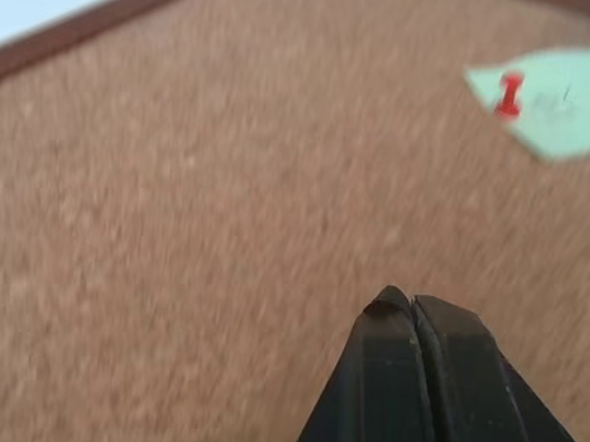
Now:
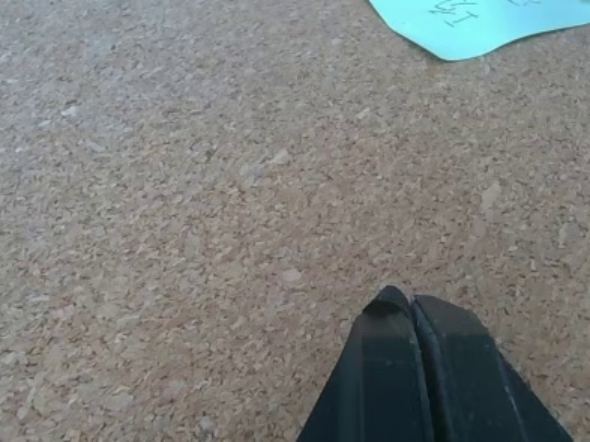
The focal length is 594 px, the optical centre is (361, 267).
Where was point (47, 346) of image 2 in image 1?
[173, 402]
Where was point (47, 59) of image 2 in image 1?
[165, 104]
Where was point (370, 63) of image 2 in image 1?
[475, 149]
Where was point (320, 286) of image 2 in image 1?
hidden
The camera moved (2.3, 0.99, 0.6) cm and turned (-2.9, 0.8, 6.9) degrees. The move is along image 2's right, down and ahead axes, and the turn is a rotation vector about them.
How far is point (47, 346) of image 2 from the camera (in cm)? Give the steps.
In image 1: (173, 402)
Lens distortion: small
Without the rotation = (173, 402) rotated by (2.9, -0.8, -6.9) degrees = (182, 393)
Parallax in x = 182 − 47 = 135 px
Pixels from centre = 182 − 361 = -179 px
Depth = (focal length × move right − pixels from centre × move ahead) / parallax = (594 × 2.3 − (-179) × 0.6) / 135 = (1366.2 − (-107.4)) / 135 = 1473.6 / 135 = 10.9 cm
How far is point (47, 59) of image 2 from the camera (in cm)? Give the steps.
In image 1: (165, 104)
Lens distortion: small
Without the rotation = (165, 104) rotated by (2.9, -0.8, -6.9) degrees = (132, 96)
Parallax in x = 132 − 47 = 85 px
Pixels from centre = 132 − 361 = -229 px
Depth = (focal length × move right − pixels from centre × move ahead) / parallax = (594 × 2.3 − (-229) × 0.6) / 85 = (1366.2 − (-137.4)) / 85 = 1503.6 / 85 = 17.7 cm
